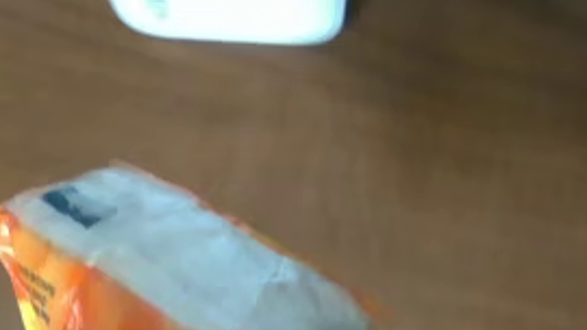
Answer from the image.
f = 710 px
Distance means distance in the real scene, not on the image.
> Determine the distance from pixel <422, 196> to pixel <457, 100>.
Roughly 3.9 centimeters
> what is the distance from camera to pixel <42, 79> minus the distance to pixel <194, 235>
Roughly 21.2 centimeters
> how far is pixel <179, 166> from pixel <42, 79> in real life
Roughly 7.2 centimeters
> So how far away from us is pixel <457, 100> in this picture?
Roughly 28.8 centimeters
